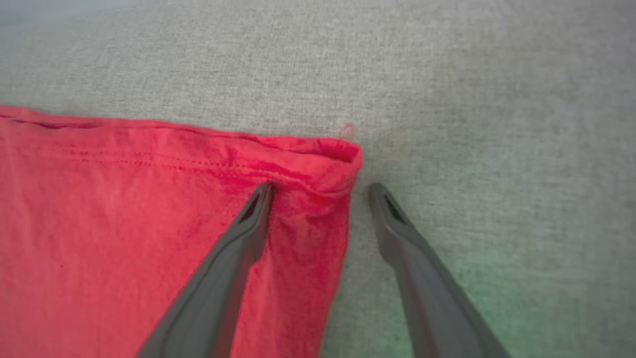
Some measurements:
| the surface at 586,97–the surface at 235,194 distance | 6 inches |
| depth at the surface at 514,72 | 4 inches |
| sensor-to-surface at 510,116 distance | 4 inches |
